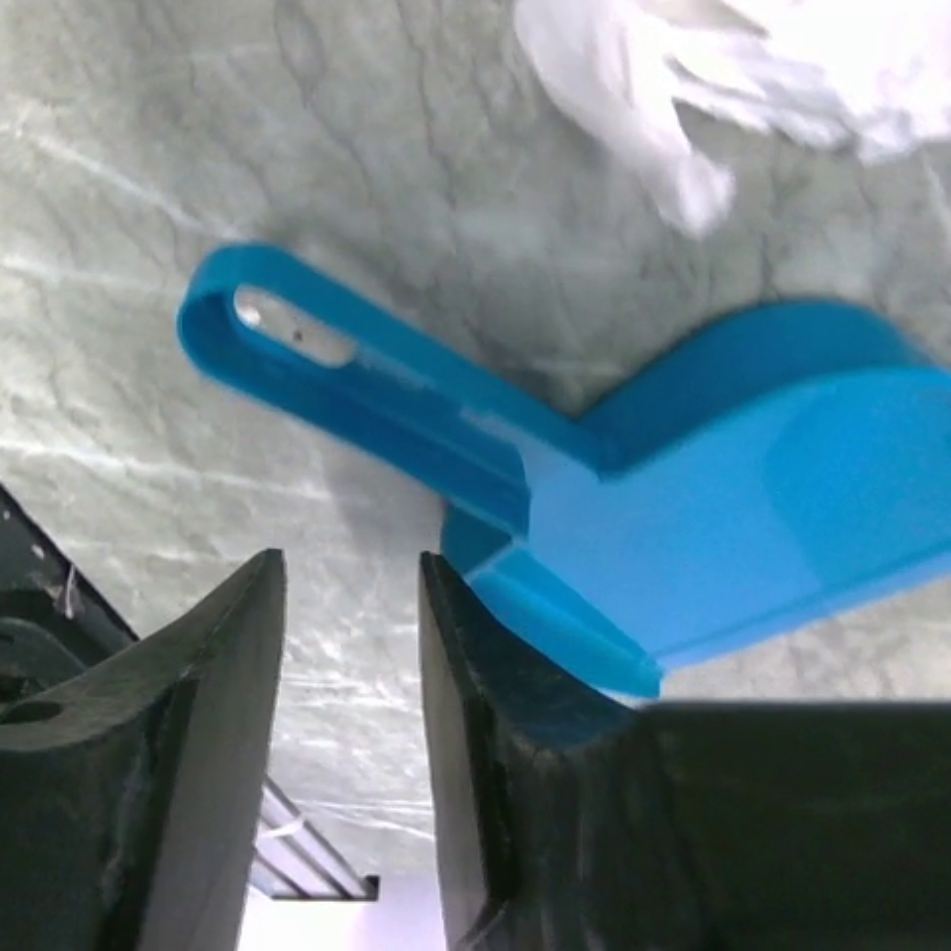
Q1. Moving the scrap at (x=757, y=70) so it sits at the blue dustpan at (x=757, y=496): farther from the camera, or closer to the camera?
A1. farther

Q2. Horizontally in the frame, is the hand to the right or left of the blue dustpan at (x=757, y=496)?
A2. left

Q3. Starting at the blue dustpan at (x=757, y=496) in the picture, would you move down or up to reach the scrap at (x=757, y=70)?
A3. up

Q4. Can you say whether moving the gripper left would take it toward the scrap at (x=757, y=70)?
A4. No

